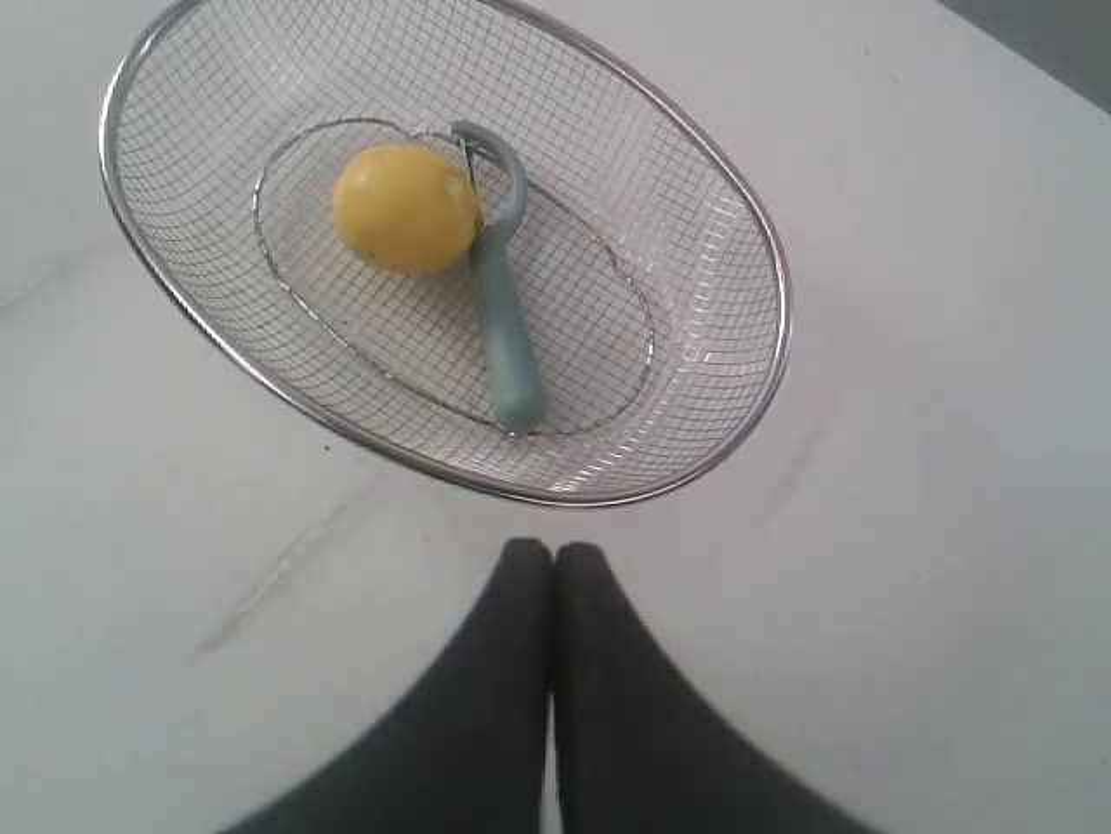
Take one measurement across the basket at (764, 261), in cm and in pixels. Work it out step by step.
True span: about 31.9 cm
Opposite edges: (133, 50), (765, 406)
Apparent span = sqrt((765 - 133)^2 + (406 - 50)^2) = 725 px
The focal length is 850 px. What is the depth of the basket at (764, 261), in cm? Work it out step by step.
Depth = focal length * true span / apparent span = 850 * 31.9 / 725 = 37.4 cm
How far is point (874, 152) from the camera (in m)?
0.475
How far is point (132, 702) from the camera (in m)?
0.344
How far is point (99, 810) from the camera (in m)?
0.330
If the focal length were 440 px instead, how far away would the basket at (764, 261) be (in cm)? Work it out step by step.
Depth = focal length * true span / apparent span = 440 * 31.9 / 725 = 19.4 cm
